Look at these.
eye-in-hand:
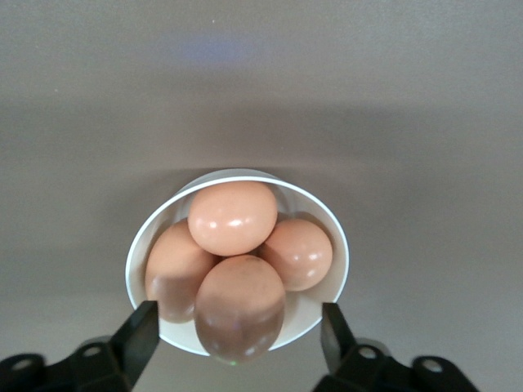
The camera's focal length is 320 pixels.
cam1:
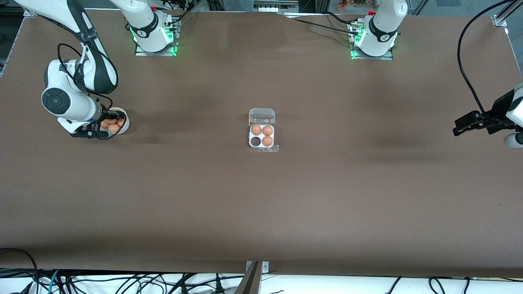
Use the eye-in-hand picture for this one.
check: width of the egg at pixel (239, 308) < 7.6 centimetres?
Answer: Yes
